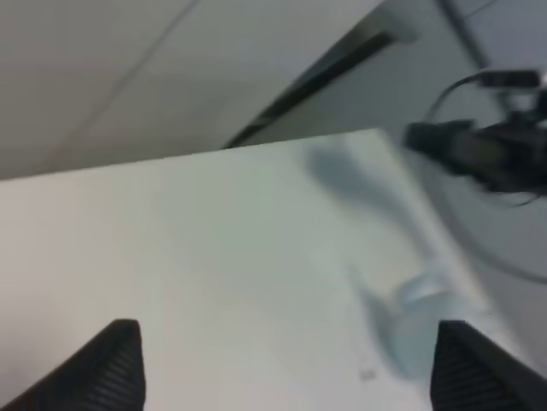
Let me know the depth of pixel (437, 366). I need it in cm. 11.8 cm.
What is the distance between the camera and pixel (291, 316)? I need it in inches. 16.8 in.
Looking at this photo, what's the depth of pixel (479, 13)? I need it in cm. 121.2 cm.
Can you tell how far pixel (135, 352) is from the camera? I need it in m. 0.115 m.
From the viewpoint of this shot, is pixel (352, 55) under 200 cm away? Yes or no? Yes.
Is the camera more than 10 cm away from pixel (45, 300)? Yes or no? Yes.
